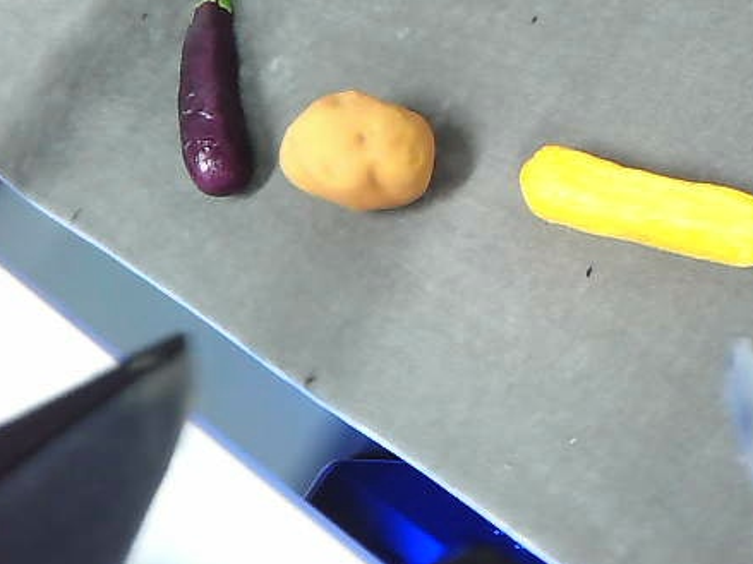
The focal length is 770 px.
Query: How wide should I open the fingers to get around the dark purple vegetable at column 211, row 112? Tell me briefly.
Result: About 35 millimetres, judging by the image.
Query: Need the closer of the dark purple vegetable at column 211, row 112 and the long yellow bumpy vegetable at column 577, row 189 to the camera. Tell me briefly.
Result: the long yellow bumpy vegetable
